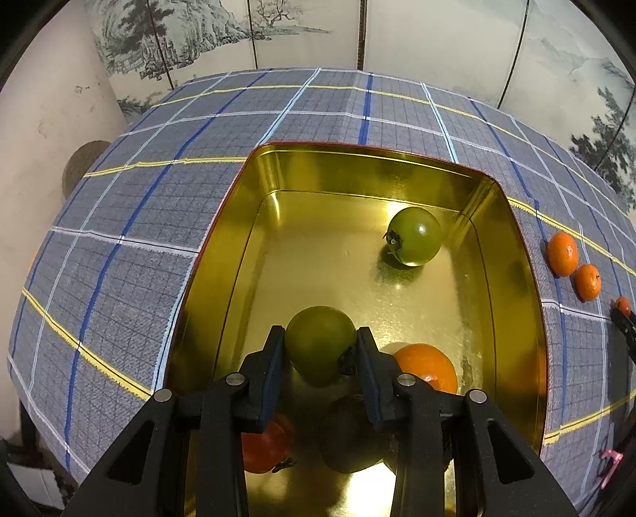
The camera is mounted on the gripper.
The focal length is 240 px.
What's the minimum gripper opening that fits around the green tomato near [319, 343]? [cm]
My estimate is 2.9 cm.

Which one is more in the foreground, the open gold tin or the red tomato near [264, 444]?
The red tomato is closer.

Taking depth into account, what's the distance between the open gold tin near [358, 158] and the red tomato near [264, 444]? [cm]
About 17.3 cm apart.

